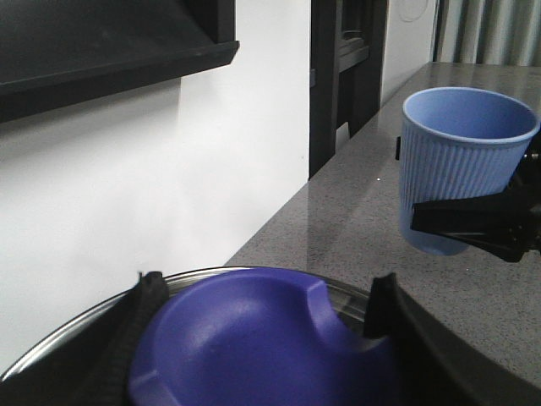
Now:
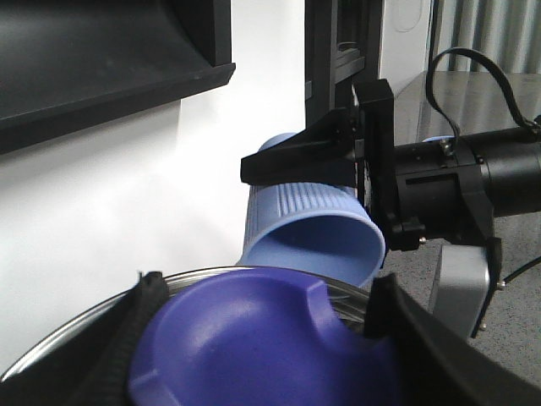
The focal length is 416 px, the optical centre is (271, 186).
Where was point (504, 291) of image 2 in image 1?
[512, 286]
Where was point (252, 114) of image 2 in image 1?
[255, 99]
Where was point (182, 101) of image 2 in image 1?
[182, 79]
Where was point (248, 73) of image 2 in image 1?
[252, 55]
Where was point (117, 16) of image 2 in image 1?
out of view
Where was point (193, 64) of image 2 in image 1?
[195, 40]
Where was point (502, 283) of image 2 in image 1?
moved
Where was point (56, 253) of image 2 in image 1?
[47, 238]
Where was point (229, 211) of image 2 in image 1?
[230, 198]
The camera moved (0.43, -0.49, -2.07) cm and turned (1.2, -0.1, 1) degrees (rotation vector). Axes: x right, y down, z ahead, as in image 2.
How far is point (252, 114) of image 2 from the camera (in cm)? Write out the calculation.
Match in image 1: (255, 99)
Lens distortion: small
Without the rotation = (255, 99) rotated by (-1.2, 0.1, -1) degrees = (254, 108)
Disparity in y = 108 - 114 = -6 px, too small to triangulate
Depth by eye: about 63.0 cm
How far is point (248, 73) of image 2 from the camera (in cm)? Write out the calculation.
Match in image 1: (252, 55)
Lens distortion: small
Without the rotation = (252, 55) rotated by (-1.2, 0.1, -1) degrees = (251, 65)
Disparity in y = 65 - 73 = -8 px, too small to triangulate
Depth by eye: about 60.0 cm
